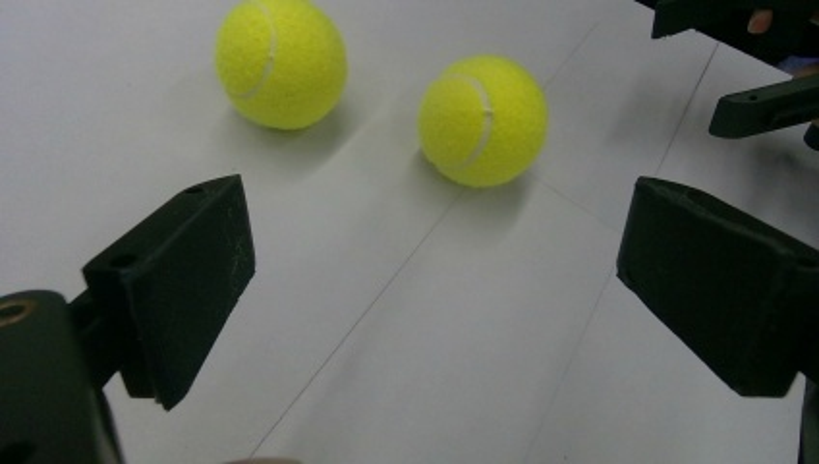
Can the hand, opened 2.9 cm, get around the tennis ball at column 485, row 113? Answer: no
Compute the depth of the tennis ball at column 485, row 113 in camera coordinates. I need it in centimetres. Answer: 19.0
